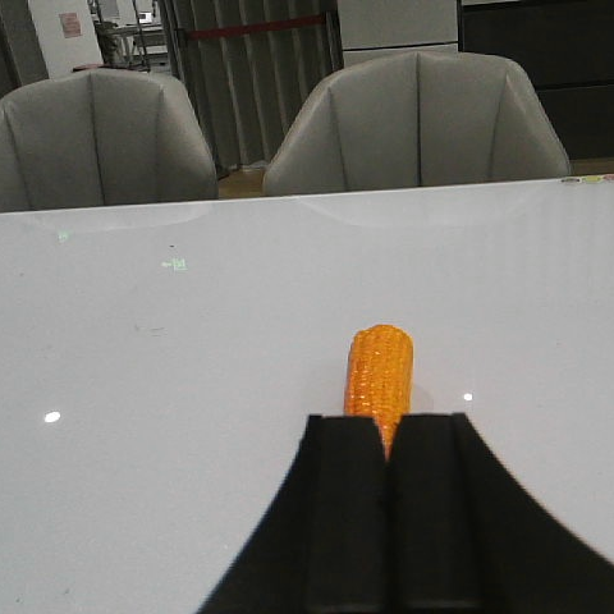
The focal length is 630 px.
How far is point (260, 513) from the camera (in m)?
0.356
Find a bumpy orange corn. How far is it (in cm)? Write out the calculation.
Position in the image: (380, 358)
Endpoints: (345, 386), (409, 392)
Span in the image = sqrt((409 - 345)**2 + (392 - 386)**2) = 64 px
Real span ~ 4.0 cm
Distance from the camera = focal length * real span / span in the image = 630 * 4.0 / 64 = 39.4 cm
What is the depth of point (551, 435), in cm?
39.6
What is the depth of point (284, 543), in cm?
8.5
